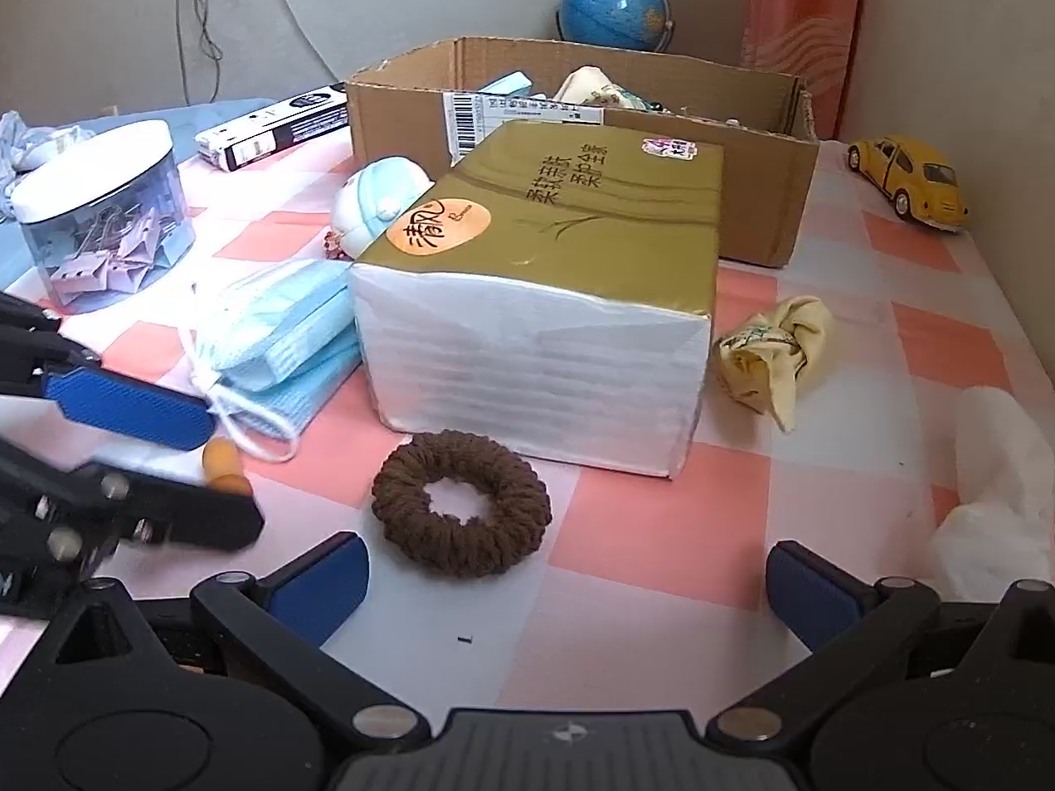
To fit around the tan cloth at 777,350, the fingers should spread 31 millimeters.
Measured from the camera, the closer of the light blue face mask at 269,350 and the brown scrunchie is the brown scrunchie.
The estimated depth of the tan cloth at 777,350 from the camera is 193 millimeters.
